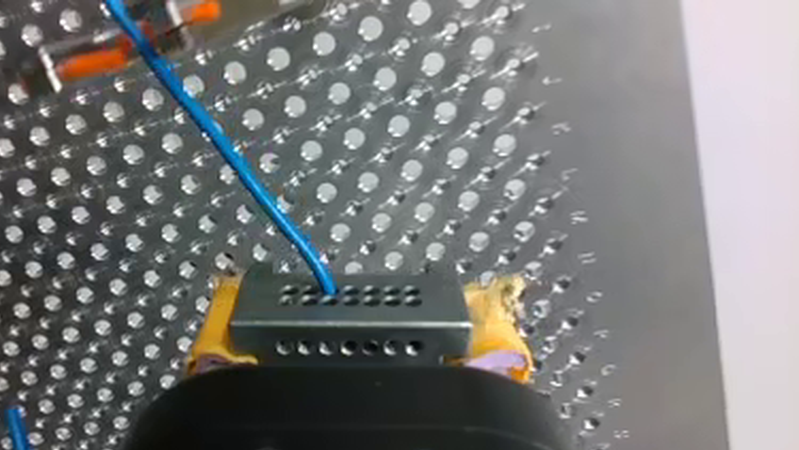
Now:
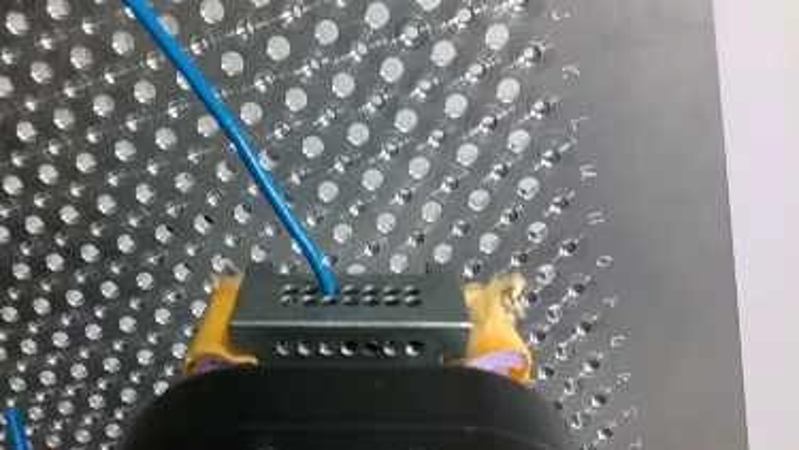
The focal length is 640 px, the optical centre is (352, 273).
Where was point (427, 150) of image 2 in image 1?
[420, 154]
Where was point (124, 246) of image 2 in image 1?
[132, 245]
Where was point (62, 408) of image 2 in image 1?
[72, 401]
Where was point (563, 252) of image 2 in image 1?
[549, 250]
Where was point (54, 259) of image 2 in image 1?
[65, 257]
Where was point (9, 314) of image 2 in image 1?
[21, 310]
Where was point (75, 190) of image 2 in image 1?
[85, 192]
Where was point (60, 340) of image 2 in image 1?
[71, 335]
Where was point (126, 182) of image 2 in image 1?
[134, 184]
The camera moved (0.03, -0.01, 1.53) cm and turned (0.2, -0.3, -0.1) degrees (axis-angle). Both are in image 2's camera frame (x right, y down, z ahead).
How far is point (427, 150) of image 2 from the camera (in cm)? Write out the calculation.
Match in image 1: (420, 154)
Lens distortion: small
With the camera's turn undone = (420, 154) rotated by (-0.2, 0.3, 0.1) degrees = (424, 156)
Parallax in y = 156 - 150 = 6 px, too small to triangulate
Estimated depth ≈ 28.4 cm
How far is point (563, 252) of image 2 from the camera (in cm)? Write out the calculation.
Match in image 1: (549, 250)
Lens distortion: small
With the camera's turn undone = (549, 250) rotated by (-0.2, 0.3, 0.1) degrees = (553, 253)
Parallax in x = 553 - 563 = -10 px
Pixels from centre = 553 - 352 = 201 px
Depth = (focal length * move right - pixels from centre * move ahead) / parallax = (640 * 0.03 - 201 * 1.53) / (-10) = (19.2 - 307.53) / (-10) = -288.33 / (-10) = 28.8 cm
